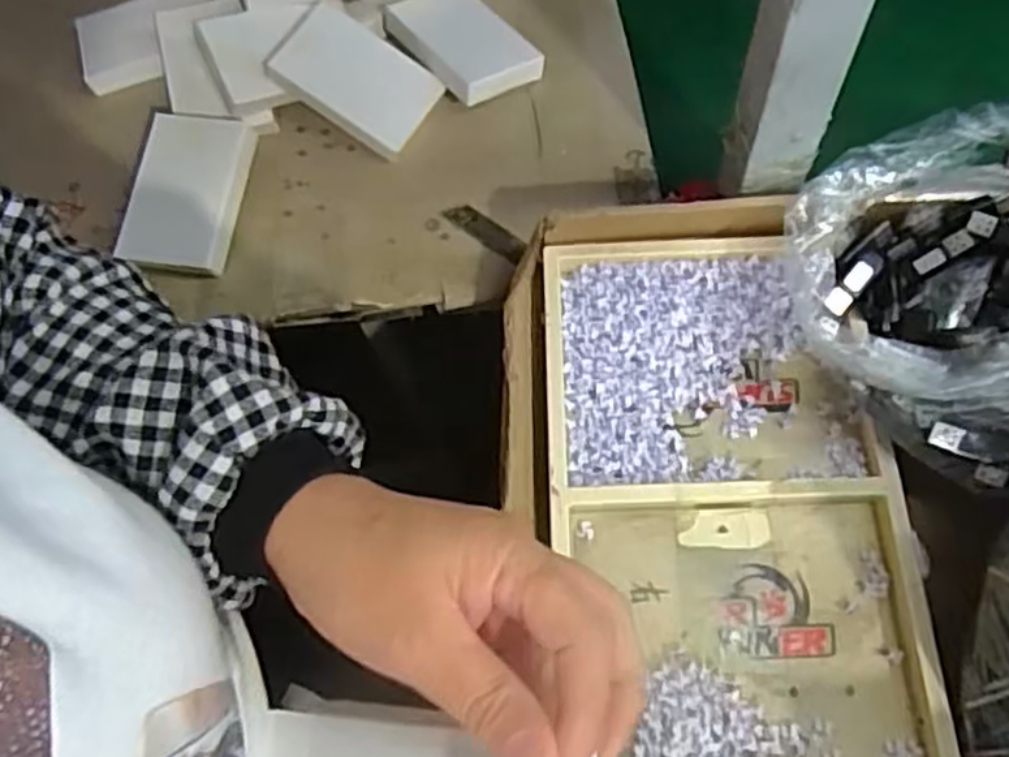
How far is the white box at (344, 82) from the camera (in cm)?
63.6
